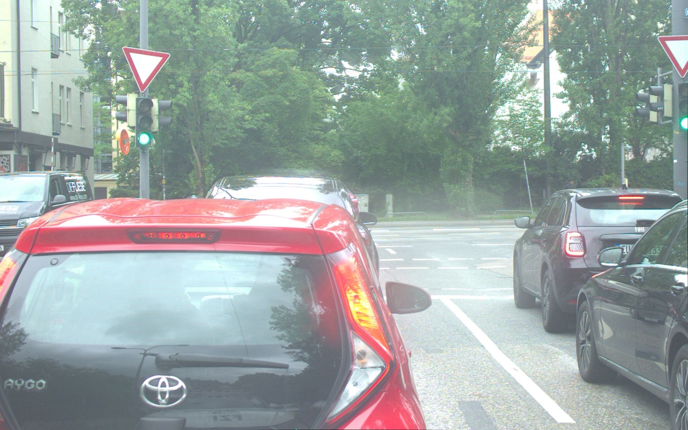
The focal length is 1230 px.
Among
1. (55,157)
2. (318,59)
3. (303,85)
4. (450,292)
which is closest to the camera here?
(450,292)

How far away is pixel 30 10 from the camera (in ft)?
199

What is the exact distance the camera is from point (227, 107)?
2037 inches

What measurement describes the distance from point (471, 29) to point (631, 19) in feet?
30.4

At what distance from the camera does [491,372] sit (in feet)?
33.7

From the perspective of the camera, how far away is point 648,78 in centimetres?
5849

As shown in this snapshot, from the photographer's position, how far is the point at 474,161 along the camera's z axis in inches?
2077

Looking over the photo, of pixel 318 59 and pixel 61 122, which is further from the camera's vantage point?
pixel 318 59

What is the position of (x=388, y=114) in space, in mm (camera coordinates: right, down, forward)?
(2242, -4562, 58718)

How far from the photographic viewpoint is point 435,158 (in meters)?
59.1

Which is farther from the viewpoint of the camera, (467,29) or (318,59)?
(318,59)

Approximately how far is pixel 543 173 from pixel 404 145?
271 inches

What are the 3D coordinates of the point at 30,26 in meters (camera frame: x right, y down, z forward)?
(-15.30, -9.00, 60.41)

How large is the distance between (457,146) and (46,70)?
21900 mm

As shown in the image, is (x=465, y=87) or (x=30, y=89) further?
(x=30, y=89)

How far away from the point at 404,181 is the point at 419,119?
317cm

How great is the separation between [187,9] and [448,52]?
10.6 meters

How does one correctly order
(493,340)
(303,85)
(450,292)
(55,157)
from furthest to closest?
(55,157), (303,85), (450,292), (493,340)

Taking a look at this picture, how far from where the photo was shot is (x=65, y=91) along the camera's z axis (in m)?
71.2

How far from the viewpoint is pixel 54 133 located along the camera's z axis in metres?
65.1

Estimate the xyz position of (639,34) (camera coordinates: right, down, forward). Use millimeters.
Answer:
(14208, -8336, 58639)

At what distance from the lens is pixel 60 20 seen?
6625 cm

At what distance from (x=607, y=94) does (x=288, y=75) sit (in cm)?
1563
